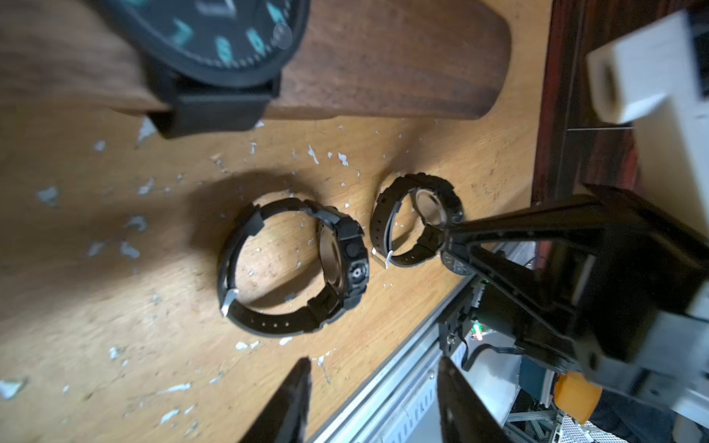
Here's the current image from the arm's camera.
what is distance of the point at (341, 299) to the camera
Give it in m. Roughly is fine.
0.16 m
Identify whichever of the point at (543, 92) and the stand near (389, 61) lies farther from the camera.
the point at (543, 92)
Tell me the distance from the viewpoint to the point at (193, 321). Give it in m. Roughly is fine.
0.14 m
